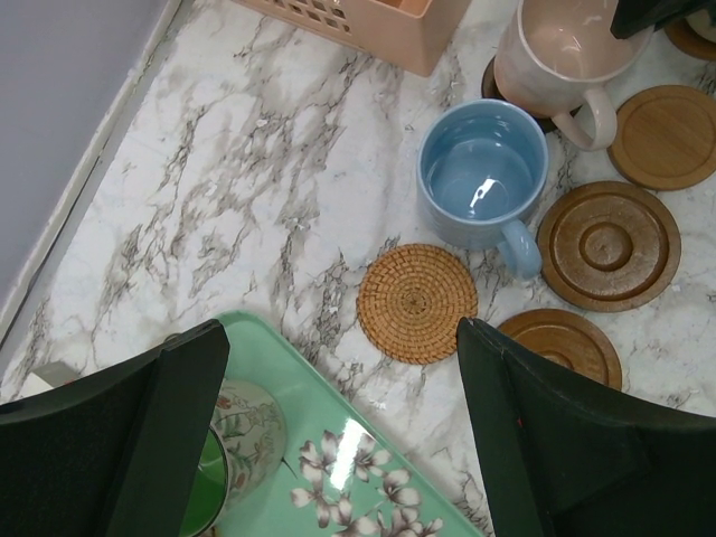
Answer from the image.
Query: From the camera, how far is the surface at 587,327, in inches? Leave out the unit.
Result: 14.0
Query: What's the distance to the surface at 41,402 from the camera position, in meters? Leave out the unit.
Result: 0.079
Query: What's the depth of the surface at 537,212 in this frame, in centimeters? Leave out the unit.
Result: 38.2
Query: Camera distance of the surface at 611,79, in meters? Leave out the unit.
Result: 0.285
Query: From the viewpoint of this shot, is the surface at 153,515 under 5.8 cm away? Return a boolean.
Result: False
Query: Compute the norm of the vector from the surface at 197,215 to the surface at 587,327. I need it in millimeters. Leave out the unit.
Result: 383
